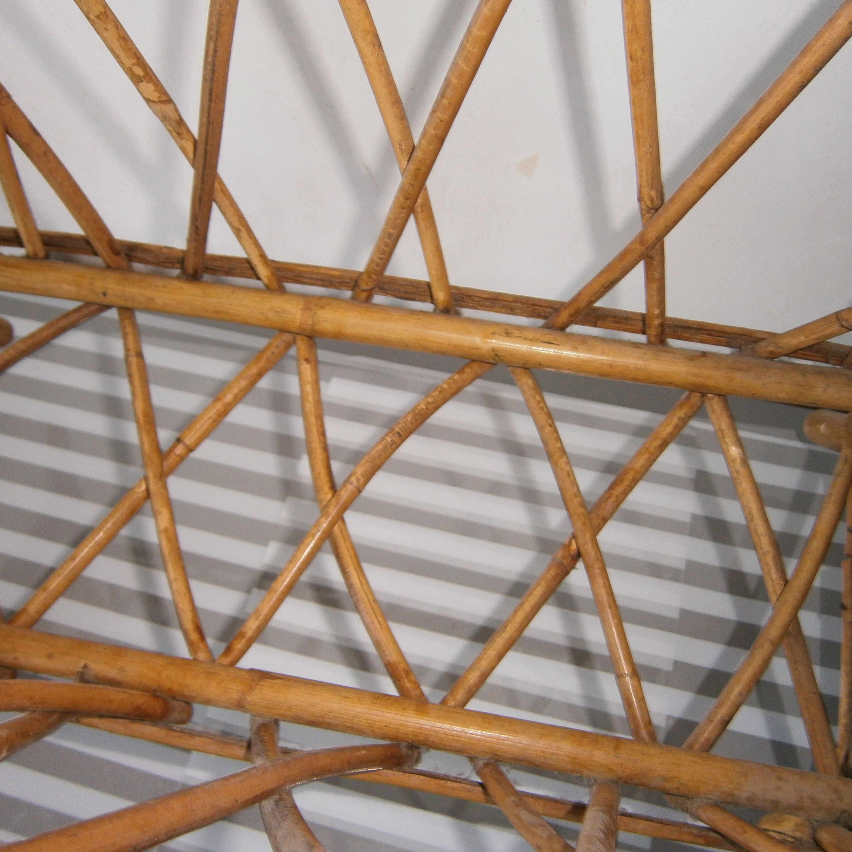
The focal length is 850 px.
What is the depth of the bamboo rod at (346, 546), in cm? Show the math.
Endpoints: (297, 338), (409, 697)
Physical span ≈ 25.7 cm
Span in the image = sqrt((409 - 297)^2 + (697 - 338)^2) = 376 px
Distance from the camera = focal length * physical span / span in the image = 850 * 25.7 / 376 = 58.1 cm
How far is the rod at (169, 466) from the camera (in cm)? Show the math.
Endpoints: (289, 333), (17, 626)
Physical span ≈ 28.2 cm
Span in the image = sqrt((289 - 17)^2 + (626 - 333)^2) = 400 px
Distance from the camera = focal length * physical span / span in the image = 850 * 28.2 / 400 = 59.9 cm
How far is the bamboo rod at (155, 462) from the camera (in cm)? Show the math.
Endpoints: (119, 308), (197, 658)
Physical span ≈ 25.4 cm
Span in the image = sqrt((197 - 119)^2 + (658 - 308)^2) = 359 px
Distance from the camera = focal length * physical span / span in the image = 850 * 25.4 / 359 = 60.1 cm
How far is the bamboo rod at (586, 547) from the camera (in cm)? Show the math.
Endpoints: (525, 369), (651, 740)
Physical span ≈ 25.8 cm
Span in the image = sqrt((651 - 525)^2 + (740 - 369)^2) = 392 px
Distance from the camera = focal length * physical span / span in the image = 850 * 25.8 / 392 = 55.9 cm
